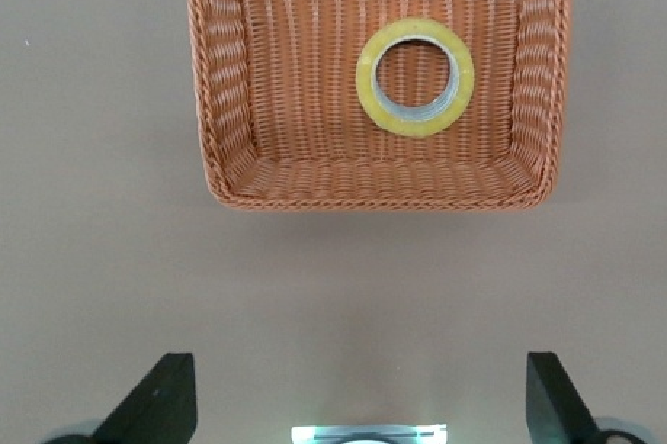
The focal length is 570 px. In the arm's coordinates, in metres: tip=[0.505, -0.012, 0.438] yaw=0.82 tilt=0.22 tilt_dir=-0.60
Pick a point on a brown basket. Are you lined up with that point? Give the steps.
Brown basket: at (282, 16)
Spot straight below the gripper: (373, 97)
Offset right in the picture ≈ -0.087 m
Offset up in the picture ≈ 0.072 m
Picture right, in the arm's axes = (cos(yaw), sin(yaw)) = (cos(0.82), sin(0.82)) = (0.682, 0.731)
Picture up, in the arm's axes = (-sin(yaw), cos(yaw)) = (-0.731, 0.682)
Move = offset right × picture right + offset up × picture up = -0.087 × (0.682, 0.731) + 0.072 × (-0.731, 0.682) = (-0.112, -0.014) m
Target = tip + move = (0.505, -0.012) + (-0.112, -0.014) = (0.393, -0.026) m
Distance to move = √((-0.112)² + (-0.014)²) = 0.113 m
Lined up (within 0.02 m)? 0.113 ≥ 0.02, so no
